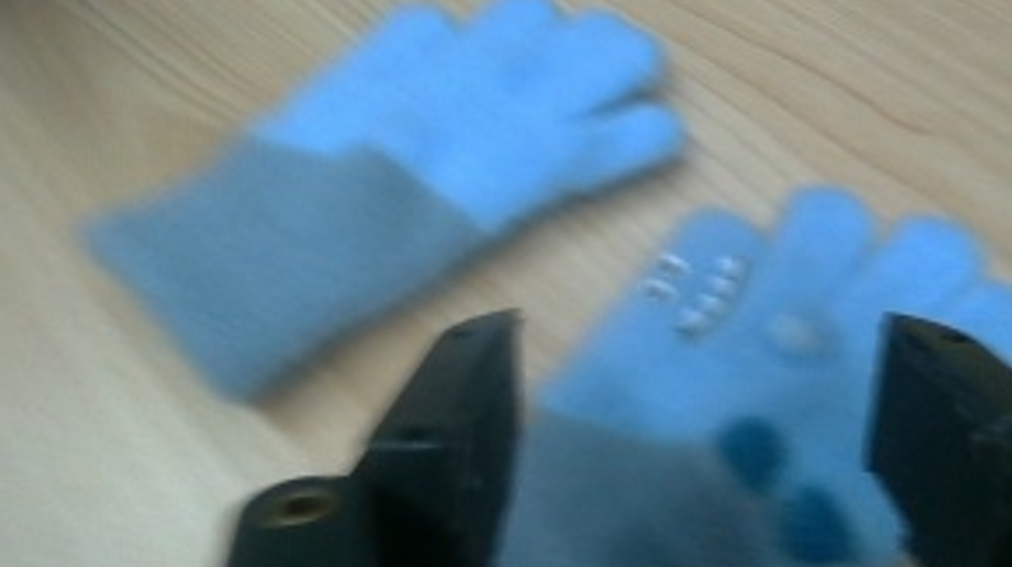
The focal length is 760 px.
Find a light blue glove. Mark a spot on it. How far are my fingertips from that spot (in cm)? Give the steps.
Where the fingertips would meet: pixel (682, 383), depth: about 11.2 cm
Light blue glove: pixel (481, 120), depth: about 17.6 cm
Ahead = object depth - fingertip depth = 17.6 - 11.2 = 6.4 cm
Right of the fingertips: about -4.1 cm
Down from the fingertips: about -5.7 cm
Straight-line distance = sqrt(ahead^2 + right^2 + down^2) = sqrt(6.4^2 + (-4.1)^2 + (-5.7)^2) = 9.5 cm
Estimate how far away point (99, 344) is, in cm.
16.7
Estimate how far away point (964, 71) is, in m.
0.193
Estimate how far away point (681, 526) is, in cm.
14.5
